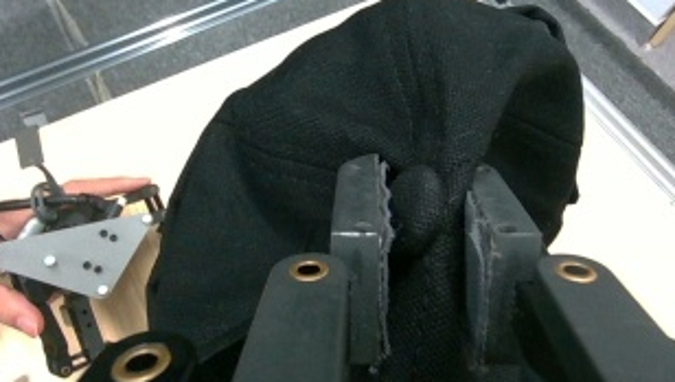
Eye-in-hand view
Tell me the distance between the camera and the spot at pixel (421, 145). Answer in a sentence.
The spot at pixel (421, 145) sits about 101mm away.
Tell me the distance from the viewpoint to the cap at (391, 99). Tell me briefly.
Somewhere near 110mm.
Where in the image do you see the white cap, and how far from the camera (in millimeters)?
I don't see a white cap.
